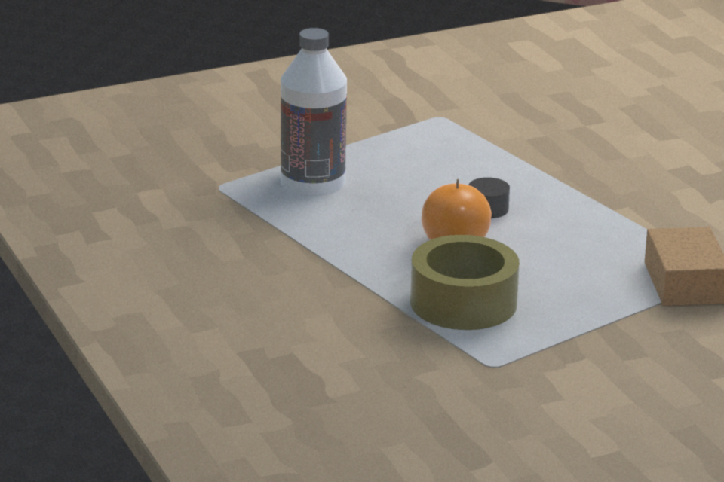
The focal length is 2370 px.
How far away does the bottle at (313, 119) sit from the point where this was shot? Answer in a sentence. The distance from the camera to the bottle at (313, 119) comes out to 8.1 ft.
Depth check: is the point at (524, 269) in front of the point at (220, 480) from the camera's point of view? Return a boolean. False
Need to know the nearer one: the point at (109, 126) or the box at (685, 265). Answer in a sentence. For the point at (109, 126) versus the box at (685, 265), closer to the camera is the box at (685, 265).
